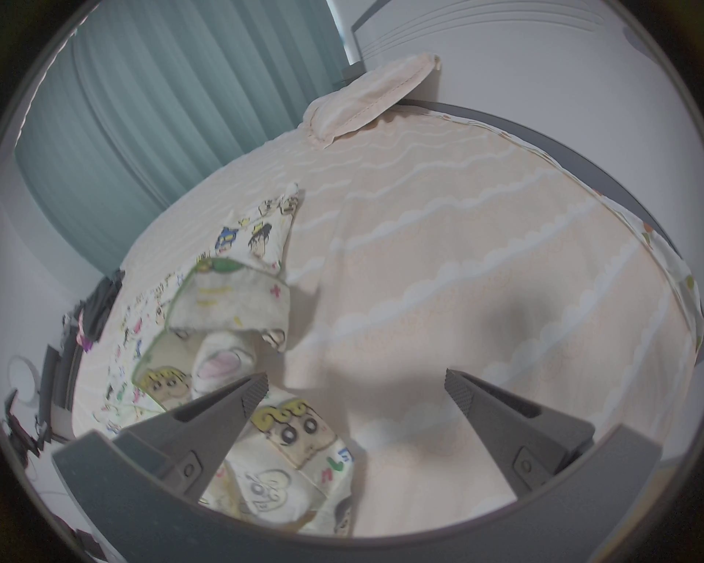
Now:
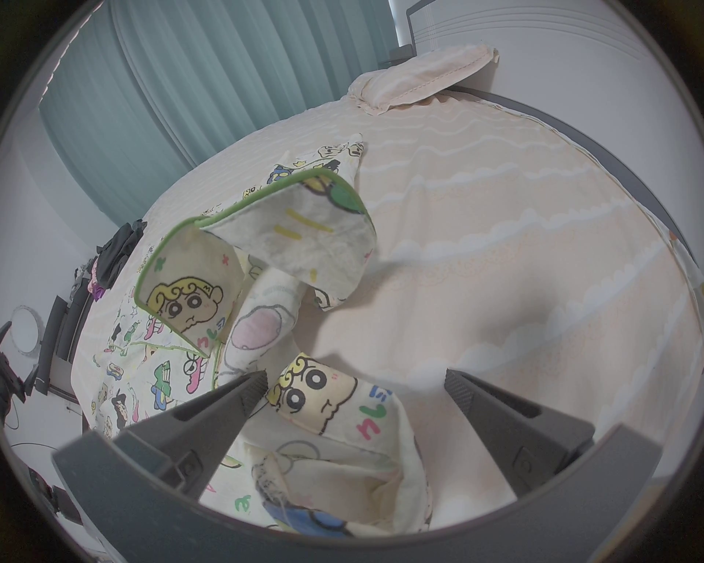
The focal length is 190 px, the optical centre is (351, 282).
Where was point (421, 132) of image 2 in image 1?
[358, 169]
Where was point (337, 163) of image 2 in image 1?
[269, 227]
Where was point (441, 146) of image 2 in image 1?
[372, 186]
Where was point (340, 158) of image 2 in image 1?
[272, 220]
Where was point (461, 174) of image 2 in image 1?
[384, 224]
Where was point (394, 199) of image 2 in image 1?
[315, 267]
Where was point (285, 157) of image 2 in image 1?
[230, 216]
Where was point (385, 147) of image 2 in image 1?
[320, 195]
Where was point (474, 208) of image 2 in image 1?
[389, 269]
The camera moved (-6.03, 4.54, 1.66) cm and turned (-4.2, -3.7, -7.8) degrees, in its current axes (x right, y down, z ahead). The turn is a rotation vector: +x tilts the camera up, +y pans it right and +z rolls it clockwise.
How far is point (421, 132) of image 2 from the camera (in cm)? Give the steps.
In image 1: (358, 169)
Lens distortion: too large to triangulate
Depth: about 25.1 cm
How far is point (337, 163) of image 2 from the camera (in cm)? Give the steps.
In image 1: (269, 227)
Lens distortion: too large to triangulate
Depth: about 21.4 cm
